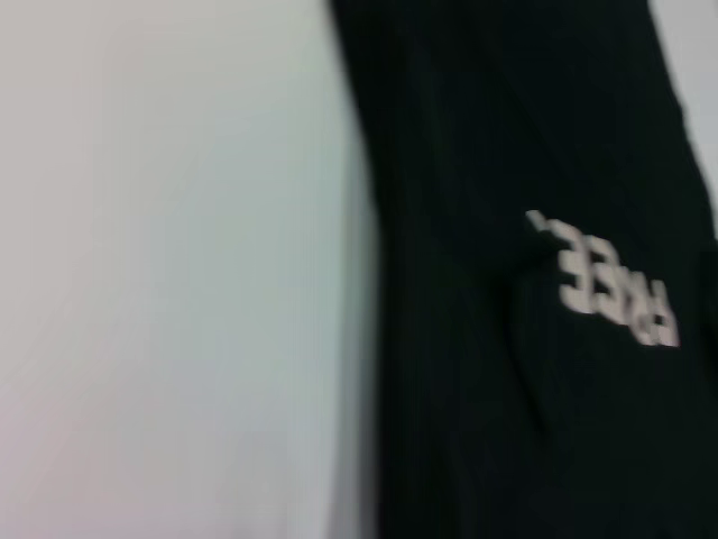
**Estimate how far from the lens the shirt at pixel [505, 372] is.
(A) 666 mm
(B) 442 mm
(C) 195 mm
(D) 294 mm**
D

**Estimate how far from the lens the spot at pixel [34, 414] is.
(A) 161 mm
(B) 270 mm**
A

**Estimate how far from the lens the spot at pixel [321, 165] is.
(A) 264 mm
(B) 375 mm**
A

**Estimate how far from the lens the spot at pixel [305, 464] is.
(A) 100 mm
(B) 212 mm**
B

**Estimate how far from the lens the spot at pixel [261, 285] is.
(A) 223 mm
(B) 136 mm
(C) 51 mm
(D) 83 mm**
A

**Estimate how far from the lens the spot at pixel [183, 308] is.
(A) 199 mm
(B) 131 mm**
A

